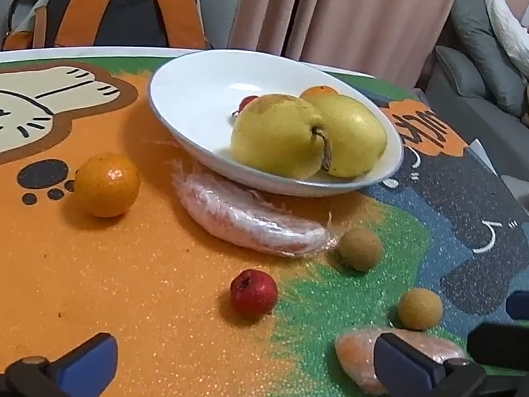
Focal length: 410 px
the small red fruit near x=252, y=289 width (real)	25mm
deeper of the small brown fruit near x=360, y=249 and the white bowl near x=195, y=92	The white bowl
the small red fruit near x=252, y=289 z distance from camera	206mm
